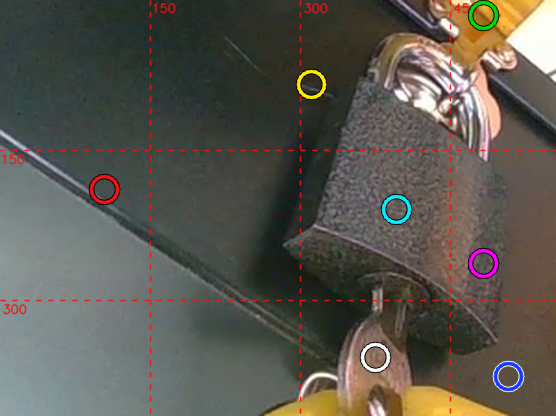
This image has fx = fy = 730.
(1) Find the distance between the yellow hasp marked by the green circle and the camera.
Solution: Around 13.9 centimetres.
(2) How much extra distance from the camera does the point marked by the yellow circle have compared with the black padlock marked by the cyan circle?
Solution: 2.2 centimetres behind.
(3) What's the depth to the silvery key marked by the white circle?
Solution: Roughly 9.1 centimetres.
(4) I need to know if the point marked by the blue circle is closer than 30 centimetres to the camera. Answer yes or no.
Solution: yes
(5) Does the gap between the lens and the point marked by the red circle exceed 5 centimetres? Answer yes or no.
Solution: yes
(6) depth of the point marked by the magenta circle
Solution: Around 10.3 centimetres.
